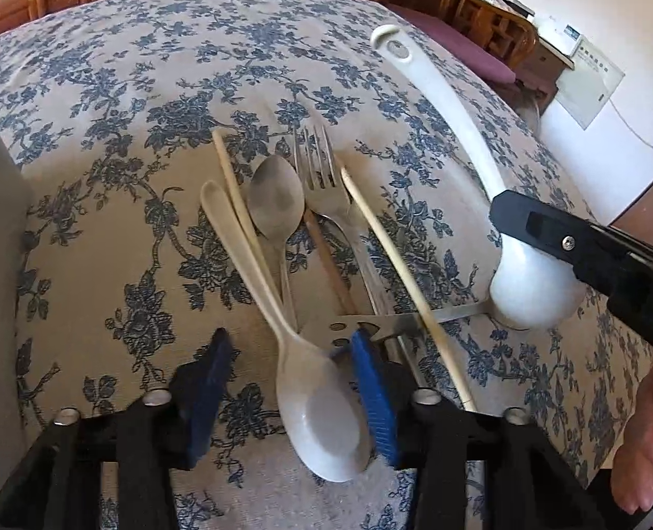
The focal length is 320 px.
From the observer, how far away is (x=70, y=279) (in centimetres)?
11.6

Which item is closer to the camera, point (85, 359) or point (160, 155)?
point (85, 359)

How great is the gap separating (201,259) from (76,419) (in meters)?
0.095

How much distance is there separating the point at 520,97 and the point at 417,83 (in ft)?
5.423

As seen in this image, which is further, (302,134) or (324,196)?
(302,134)

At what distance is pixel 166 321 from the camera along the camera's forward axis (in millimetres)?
122

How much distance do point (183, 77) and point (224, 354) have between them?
229 millimetres

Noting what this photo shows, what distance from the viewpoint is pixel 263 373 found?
124 millimetres

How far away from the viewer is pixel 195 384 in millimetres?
82

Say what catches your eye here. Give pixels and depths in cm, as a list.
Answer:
- metal spoon [274,199]: 16.6 cm
- cream plastic spoon [324,423]: 10.7 cm
- white ladle [444,101]: 11.6 cm
- metal fork [320,173]: 18.7 cm
- blue-flowered cloth [127,75]: 19.9 cm

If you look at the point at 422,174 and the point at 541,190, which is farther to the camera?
the point at 541,190

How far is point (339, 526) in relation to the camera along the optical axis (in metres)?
0.099

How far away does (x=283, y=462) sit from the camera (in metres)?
0.108

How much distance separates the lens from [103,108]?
174 millimetres

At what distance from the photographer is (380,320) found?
147mm

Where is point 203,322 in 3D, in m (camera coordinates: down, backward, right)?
(0.025, -0.127, -0.052)

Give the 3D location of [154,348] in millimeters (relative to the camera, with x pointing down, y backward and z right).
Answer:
(35, -115, -70)

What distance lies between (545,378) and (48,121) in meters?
0.396
